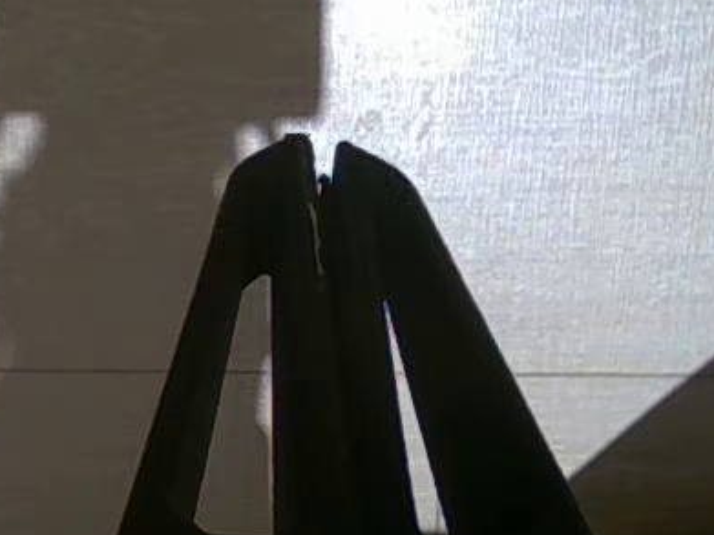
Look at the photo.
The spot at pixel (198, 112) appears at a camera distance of 19.1 in.
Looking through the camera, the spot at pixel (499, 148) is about 19.7 in away.
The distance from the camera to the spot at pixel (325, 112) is 19.3 in.
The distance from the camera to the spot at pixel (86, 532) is 20.9 in.
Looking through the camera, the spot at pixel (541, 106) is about 19.6 in away.
